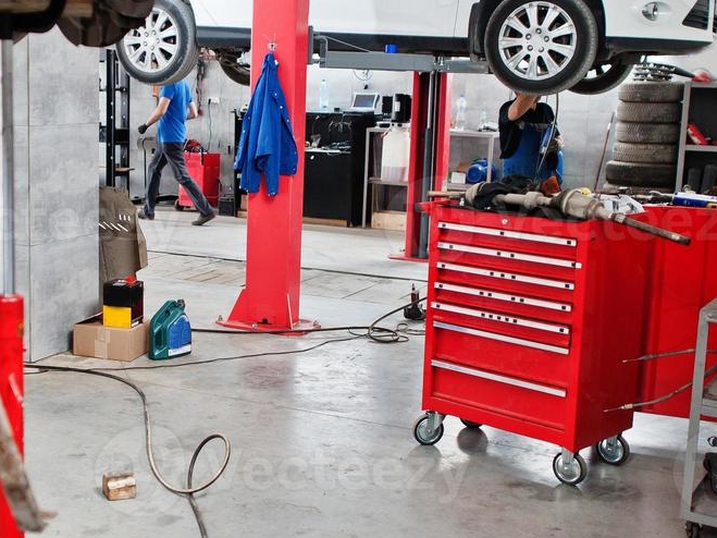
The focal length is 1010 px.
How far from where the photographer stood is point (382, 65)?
26.1ft

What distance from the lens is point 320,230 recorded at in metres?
11.1

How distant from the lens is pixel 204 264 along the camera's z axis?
8478mm

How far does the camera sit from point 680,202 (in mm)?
4803

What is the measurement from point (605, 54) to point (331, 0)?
1663mm

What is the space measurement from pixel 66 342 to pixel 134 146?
22.5ft

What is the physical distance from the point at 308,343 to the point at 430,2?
2.18 meters

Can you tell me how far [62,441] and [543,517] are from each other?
185cm

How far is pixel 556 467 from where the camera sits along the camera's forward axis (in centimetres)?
395

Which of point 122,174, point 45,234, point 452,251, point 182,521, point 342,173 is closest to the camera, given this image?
point 182,521

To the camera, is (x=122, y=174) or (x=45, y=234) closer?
(x=45, y=234)

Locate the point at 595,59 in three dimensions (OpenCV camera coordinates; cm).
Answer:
(132, -119, 595)

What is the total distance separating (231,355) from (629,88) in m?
5.93

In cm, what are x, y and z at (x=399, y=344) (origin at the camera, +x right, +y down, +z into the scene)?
(23, 44, 605)

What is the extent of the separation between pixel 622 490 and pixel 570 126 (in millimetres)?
8122

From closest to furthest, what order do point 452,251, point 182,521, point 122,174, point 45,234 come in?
point 182,521, point 452,251, point 45,234, point 122,174

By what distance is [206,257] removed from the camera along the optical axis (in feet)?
28.9

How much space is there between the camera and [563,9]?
589cm

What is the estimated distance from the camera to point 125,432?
4.12 m

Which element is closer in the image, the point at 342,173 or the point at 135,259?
the point at 135,259

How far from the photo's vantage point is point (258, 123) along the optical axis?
19.1ft

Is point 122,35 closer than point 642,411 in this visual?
Yes

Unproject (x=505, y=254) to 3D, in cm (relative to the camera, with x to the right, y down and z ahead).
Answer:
(54, -6, 395)
